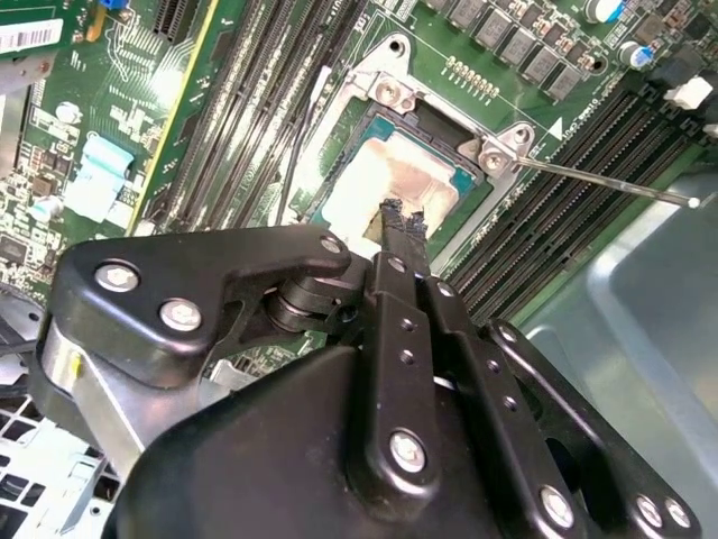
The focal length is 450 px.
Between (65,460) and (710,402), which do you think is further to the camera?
(65,460)

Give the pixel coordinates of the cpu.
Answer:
(370, 181)

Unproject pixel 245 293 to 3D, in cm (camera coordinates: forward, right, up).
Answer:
(9.4, -2.4, -0.6)

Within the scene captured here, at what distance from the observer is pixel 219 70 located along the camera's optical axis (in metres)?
0.150

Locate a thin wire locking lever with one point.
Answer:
(606, 181)

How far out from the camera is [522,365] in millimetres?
110

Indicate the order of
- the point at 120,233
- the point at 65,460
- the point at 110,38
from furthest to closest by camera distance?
the point at 65,460 > the point at 120,233 > the point at 110,38

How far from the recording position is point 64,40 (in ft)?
0.424

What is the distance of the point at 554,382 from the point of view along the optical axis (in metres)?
0.109

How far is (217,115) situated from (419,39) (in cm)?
7.6

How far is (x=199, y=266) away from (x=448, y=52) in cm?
11.6

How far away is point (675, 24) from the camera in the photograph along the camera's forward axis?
0.469ft

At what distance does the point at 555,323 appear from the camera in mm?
196

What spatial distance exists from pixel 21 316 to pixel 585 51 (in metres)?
0.288

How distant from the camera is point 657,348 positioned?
150mm

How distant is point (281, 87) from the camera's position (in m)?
0.157

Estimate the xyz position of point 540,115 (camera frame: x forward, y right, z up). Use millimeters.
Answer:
(160, 66, 55)
